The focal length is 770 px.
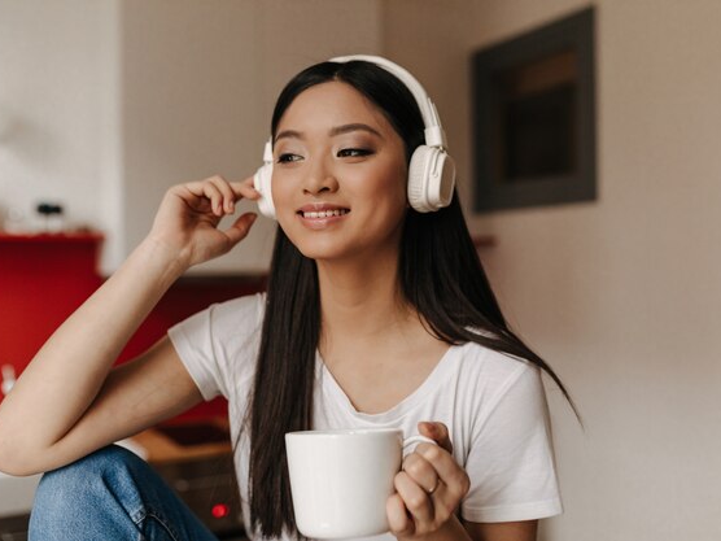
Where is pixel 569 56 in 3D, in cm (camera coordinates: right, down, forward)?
(78, -80, 284)

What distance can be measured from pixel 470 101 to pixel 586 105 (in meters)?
0.67

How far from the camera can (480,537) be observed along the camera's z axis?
1.09m

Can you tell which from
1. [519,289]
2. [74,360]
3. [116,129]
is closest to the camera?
[74,360]

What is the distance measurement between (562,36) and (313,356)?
1.83m

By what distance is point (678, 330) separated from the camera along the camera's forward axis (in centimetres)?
223

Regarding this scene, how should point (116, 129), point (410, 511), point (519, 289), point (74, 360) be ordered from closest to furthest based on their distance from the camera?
1. point (410, 511)
2. point (74, 360)
3. point (116, 129)
4. point (519, 289)

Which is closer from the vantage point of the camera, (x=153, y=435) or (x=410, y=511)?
(x=410, y=511)

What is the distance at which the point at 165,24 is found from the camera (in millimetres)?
2214

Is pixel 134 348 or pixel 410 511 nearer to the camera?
pixel 410 511

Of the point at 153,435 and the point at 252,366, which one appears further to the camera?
the point at 153,435

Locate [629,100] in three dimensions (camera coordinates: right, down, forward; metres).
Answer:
(0.84, -0.53, 2.38)

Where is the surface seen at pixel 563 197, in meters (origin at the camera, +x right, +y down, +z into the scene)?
(0.70, -0.25, 2.64)

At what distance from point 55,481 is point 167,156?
1.31 metres

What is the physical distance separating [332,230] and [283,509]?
1.47 feet

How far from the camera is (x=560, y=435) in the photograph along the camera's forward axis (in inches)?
106

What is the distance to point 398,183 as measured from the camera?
116cm

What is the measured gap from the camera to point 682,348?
2.21m

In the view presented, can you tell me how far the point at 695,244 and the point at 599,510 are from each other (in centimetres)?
94

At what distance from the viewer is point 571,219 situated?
261 cm

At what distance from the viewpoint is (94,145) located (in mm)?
2490

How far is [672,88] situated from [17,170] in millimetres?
1996

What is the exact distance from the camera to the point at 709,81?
214cm
